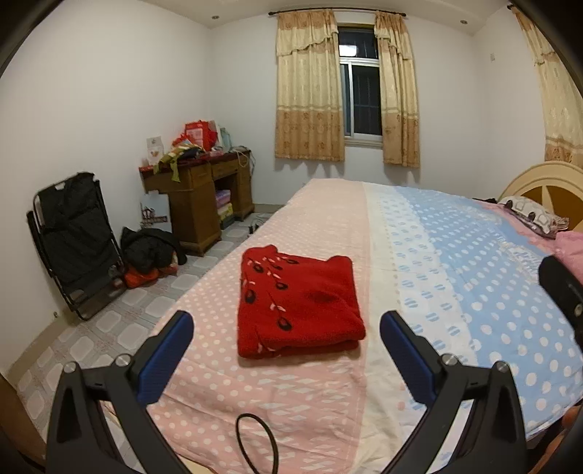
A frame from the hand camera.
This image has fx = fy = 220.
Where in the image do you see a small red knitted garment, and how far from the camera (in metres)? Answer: (297, 303), 0.34 m
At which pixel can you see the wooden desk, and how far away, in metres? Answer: (199, 197), 1.68 m
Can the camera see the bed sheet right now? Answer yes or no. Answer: Yes
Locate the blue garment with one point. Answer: No blue garment visible
